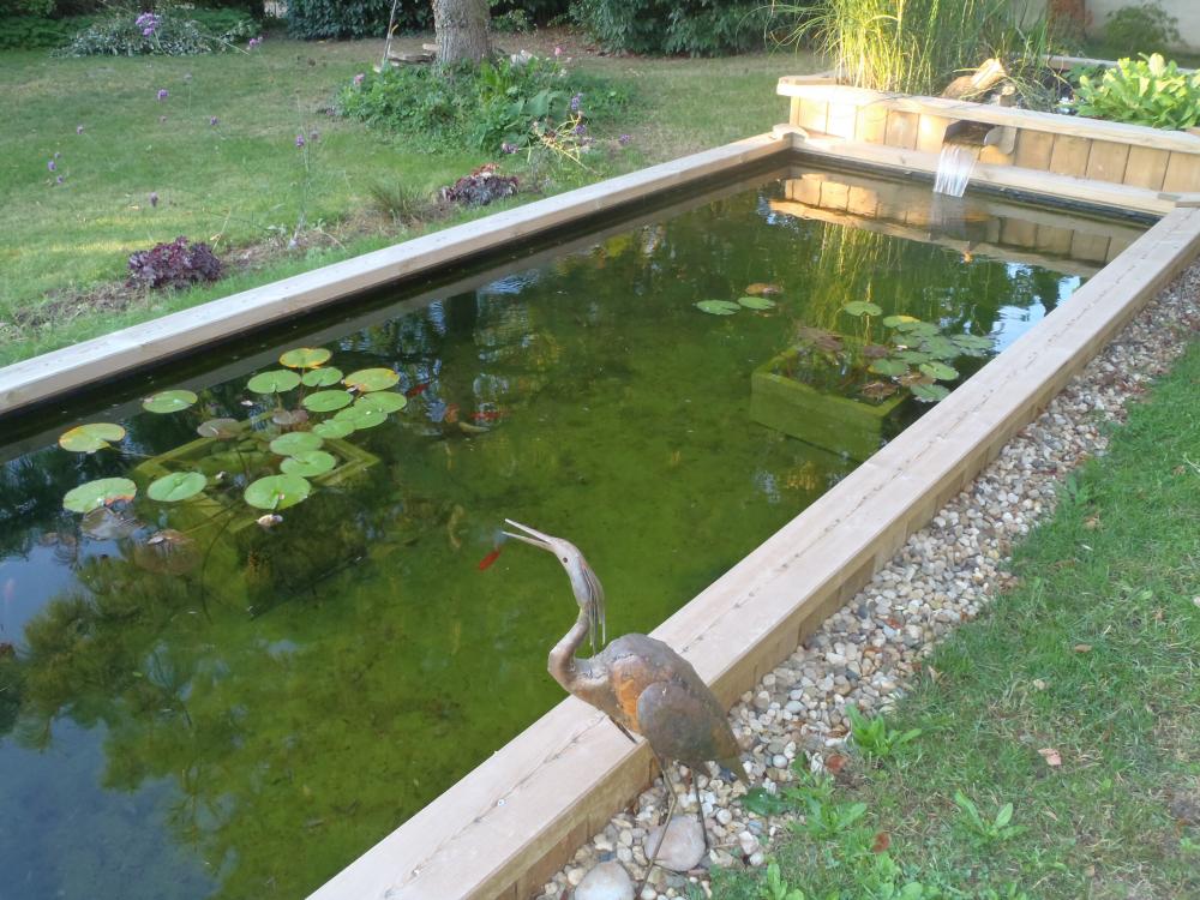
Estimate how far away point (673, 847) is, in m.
2.00
